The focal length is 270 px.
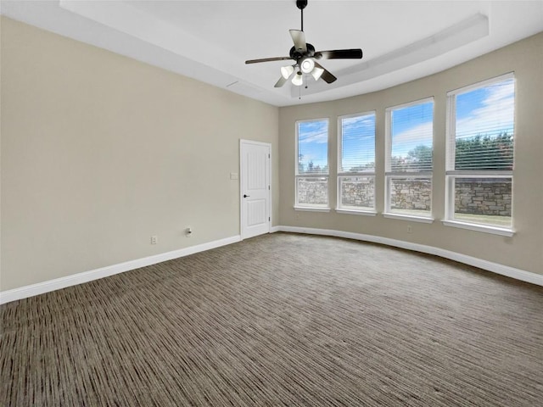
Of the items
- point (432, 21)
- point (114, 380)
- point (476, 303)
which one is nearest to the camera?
point (114, 380)

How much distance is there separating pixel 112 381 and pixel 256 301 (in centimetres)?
142

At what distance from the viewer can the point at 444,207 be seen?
4320 mm

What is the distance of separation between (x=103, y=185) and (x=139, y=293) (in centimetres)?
154

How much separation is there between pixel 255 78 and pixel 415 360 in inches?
184

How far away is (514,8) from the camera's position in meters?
2.71

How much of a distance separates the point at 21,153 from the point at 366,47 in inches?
185

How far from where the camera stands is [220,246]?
5.15 meters

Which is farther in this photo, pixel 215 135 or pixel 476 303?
pixel 215 135

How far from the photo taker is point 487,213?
3.79 meters

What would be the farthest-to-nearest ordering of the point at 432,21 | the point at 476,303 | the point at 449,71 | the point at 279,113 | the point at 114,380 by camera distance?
the point at 279,113, the point at 449,71, the point at 432,21, the point at 476,303, the point at 114,380

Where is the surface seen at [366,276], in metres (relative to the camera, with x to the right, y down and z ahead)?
(1.26, 0.97, 3.53)

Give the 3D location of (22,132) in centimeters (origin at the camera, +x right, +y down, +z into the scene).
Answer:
(-269, -77, 289)

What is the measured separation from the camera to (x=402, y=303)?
109 inches

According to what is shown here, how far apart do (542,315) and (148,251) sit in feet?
15.4

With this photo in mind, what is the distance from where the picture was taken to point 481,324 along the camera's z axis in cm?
237

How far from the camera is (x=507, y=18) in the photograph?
9.40 feet

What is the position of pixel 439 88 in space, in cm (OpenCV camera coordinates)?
(270, -184, 429)

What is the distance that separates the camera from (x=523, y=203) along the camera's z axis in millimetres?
3346

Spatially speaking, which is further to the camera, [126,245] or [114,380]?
[126,245]

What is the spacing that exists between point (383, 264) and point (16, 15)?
5.36 meters

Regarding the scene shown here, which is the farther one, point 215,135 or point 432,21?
point 215,135

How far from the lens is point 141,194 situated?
13.0 ft
